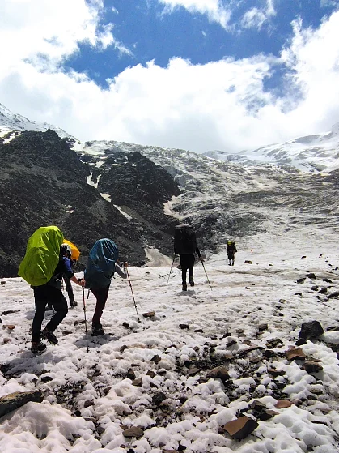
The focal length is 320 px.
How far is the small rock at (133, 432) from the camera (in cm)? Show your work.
Edge pixels: (122, 432), (144, 432)
Actual size ≈ 30.2 cm
Size in pixels = 144 - 122 = 22 px
Depth = focal length × actual size / size in pixels = 320 × 30.2 / 22 = 439.3 cm
